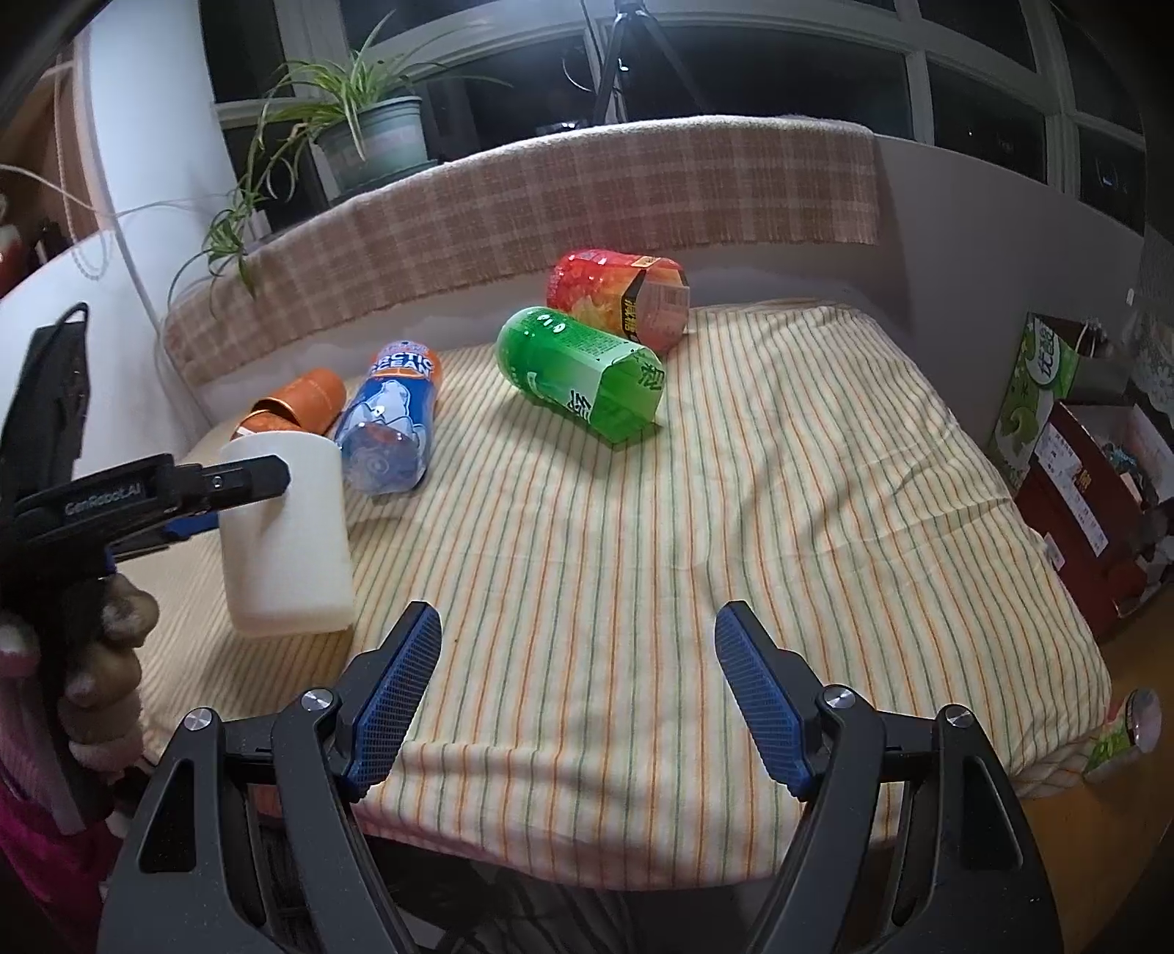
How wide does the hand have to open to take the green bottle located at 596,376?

5.5 centimeters.

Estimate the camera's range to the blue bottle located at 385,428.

25.4 centimeters.

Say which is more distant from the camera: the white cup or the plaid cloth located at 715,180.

The plaid cloth.

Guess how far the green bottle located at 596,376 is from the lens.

24.8 centimeters.

